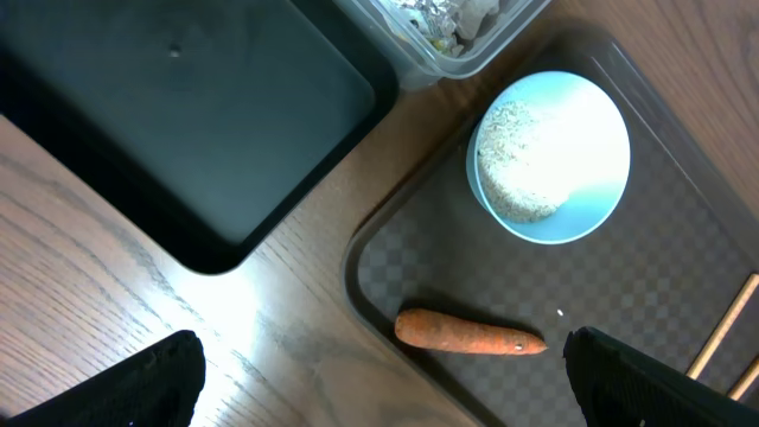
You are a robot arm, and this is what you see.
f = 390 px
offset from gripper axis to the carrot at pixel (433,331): right 0.038 meters / down 0.128 meters
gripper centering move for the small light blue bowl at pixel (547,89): right 0.121 meters / up 0.031 meters
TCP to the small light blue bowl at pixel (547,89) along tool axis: 0.222 meters
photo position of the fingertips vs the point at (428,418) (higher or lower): higher
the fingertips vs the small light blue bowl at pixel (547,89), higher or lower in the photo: lower
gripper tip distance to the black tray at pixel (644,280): 0.341 meters
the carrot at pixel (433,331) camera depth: 0.281 meters
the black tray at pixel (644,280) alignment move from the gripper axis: right 0.234 meters / down 0.131 meters
